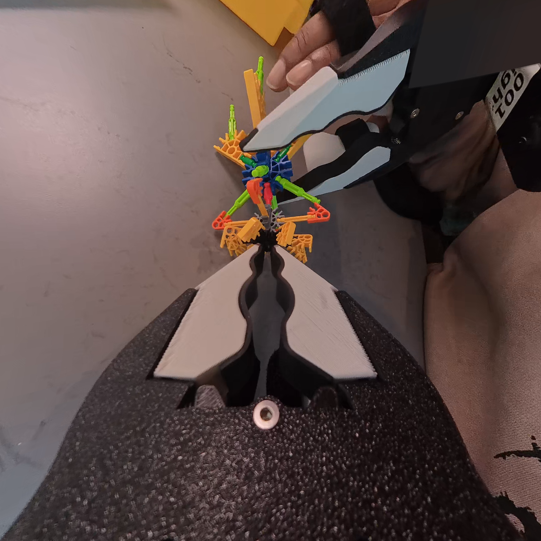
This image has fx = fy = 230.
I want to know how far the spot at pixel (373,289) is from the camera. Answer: Around 24.0 cm.
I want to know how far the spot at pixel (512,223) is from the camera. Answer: Around 24.3 cm.
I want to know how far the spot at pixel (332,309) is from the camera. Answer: Around 8.7 cm.
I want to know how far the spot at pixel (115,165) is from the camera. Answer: Around 14.6 cm.
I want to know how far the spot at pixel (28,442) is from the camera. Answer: Around 9.3 cm.
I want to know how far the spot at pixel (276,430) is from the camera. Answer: Around 5.0 cm.
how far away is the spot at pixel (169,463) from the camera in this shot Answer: Around 4.5 cm.
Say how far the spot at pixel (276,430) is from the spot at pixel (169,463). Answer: Around 2.2 cm.
